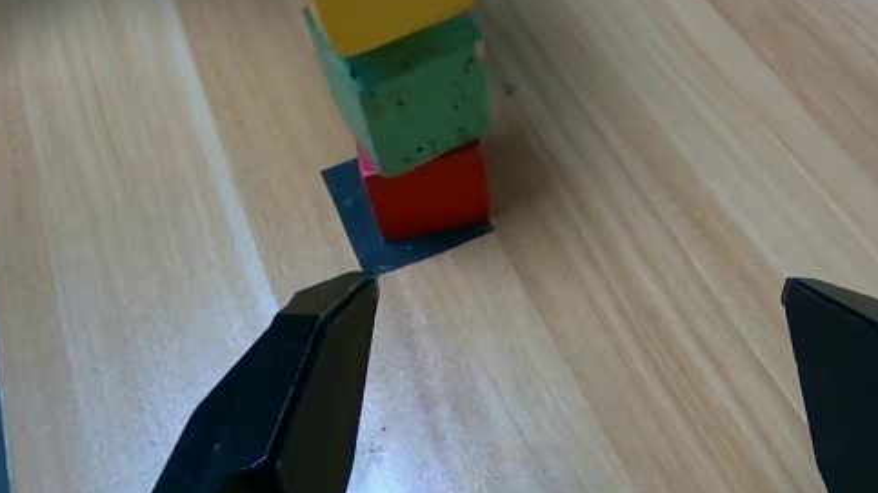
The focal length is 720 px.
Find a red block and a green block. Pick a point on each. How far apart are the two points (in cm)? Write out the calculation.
Red block: pixel (426, 190), depth ≈ 23.5 cm
Green block: pixel (406, 93), depth ≈ 19.8 cm
Offset across the image ≈ 2.3 cm
Depth offset = 23.5 - 19.8 = 3.7 cm
Total distance = √(offset across the image² + depth offset²) = √(2.3² + 3.7²) = 4.4 cm
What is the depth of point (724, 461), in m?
0.21
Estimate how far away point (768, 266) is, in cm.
24.5
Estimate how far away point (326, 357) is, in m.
0.10
